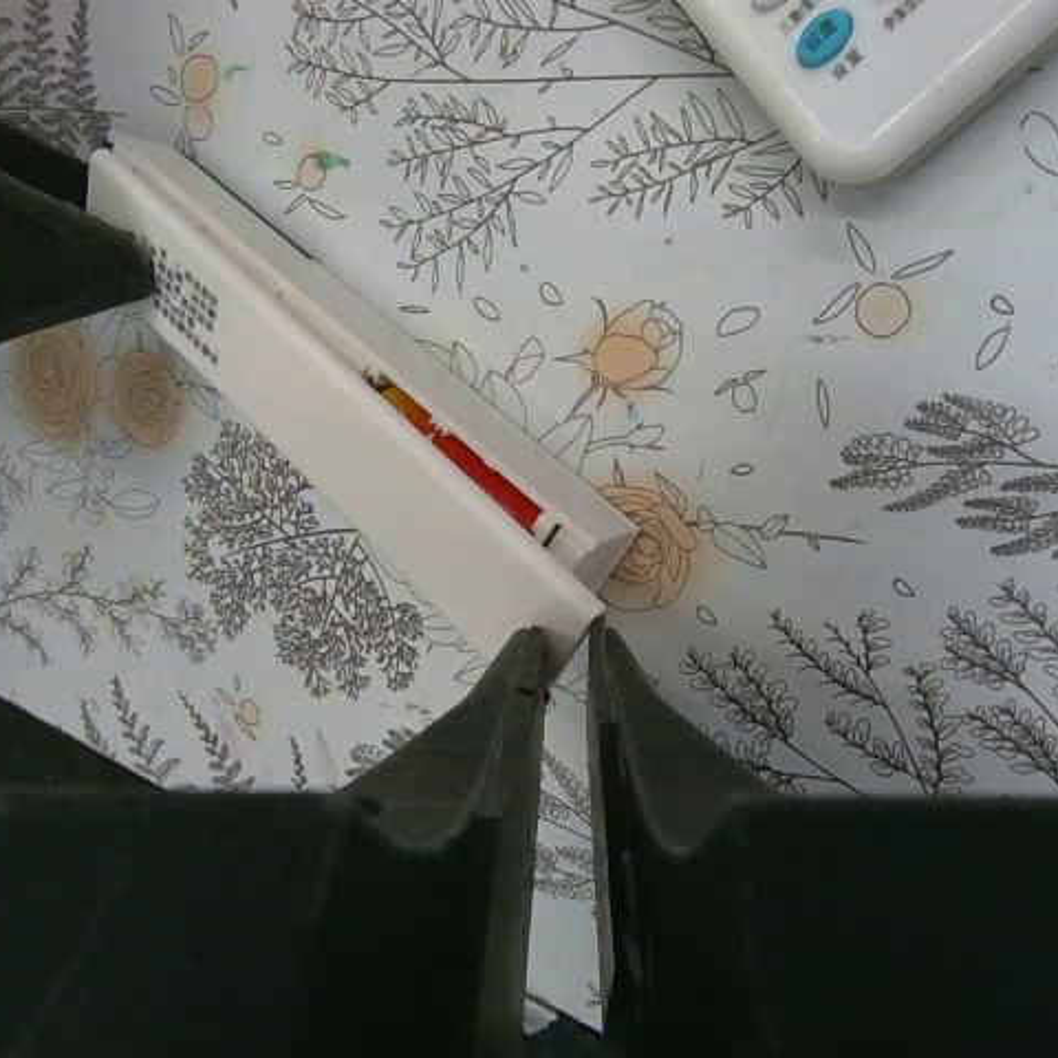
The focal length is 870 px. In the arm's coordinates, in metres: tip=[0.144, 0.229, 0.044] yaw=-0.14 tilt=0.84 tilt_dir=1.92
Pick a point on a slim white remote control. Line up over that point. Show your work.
Slim white remote control: pixel (865, 82)
Where the gripper would land: (569, 648)
Gap right in the image ≈ 0.044 m
Gap up in the image ≈ 0.087 m
Image right, in the arm's axes = (cos(yaw), sin(yaw)) = (cos(-0.14), sin(-0.14)) = (0.990, -0.140)
Image up, in the arm's axes = (-sin(yaw), cos(yaw)) = (0.140, 0.990)
Move = gap right × image right + gap up × image up = 0.044 × (0.990, -0.140) + 0.087 × (0.140, 0.990) = (0.056, 0.080) m
Target = tip + move = (0.144, 0.229) + (0.056, 0.080) = (0.200, 0.309) m
Length of the move = √(0.056² + 0.080²) = 0.098 m
Lined up before moving (within 0.02 m)? 0.098 ≥ 0.02, so no
